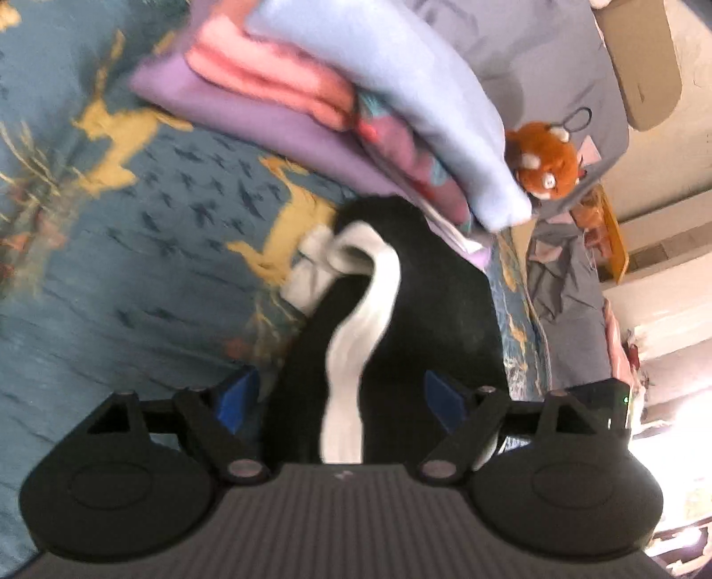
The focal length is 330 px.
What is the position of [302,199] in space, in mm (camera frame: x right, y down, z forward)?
(-26, -61, 213)

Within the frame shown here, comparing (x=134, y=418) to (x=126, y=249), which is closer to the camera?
(x=134, y=418)

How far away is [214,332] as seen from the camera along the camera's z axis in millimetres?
150

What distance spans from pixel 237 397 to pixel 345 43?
0.19 m

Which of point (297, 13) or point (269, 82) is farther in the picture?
point (269, 82)

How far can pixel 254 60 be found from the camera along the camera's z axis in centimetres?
16.2

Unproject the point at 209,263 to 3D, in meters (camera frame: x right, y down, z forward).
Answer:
(-0.067, -0.014, 0.159)

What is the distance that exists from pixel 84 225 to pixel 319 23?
0.542 feet

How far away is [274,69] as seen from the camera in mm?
170

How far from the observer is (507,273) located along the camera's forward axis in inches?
21.35

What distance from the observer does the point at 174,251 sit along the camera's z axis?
5.88 inches

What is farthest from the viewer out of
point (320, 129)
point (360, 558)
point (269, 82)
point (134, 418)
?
point (320, 129)

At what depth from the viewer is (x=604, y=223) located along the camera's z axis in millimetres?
712

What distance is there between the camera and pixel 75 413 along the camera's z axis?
10.0cm

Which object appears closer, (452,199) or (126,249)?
(126,249)

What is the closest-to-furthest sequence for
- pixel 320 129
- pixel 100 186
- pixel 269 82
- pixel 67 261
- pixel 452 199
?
pixel 67 261
pixel 100 186
pixel 269 82
pixel 320 129
pixel 452 199

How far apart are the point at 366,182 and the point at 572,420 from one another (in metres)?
0.21

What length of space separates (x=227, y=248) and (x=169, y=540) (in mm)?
150

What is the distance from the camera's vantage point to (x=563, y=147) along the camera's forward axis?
16.57 inches

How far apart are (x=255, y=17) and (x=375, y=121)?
0.339 feet

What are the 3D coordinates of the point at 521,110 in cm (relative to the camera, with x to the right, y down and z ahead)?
(35.7, -35.9, 51.2)

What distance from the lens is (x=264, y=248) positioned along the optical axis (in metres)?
0.18

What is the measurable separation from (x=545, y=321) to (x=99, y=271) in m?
0.81
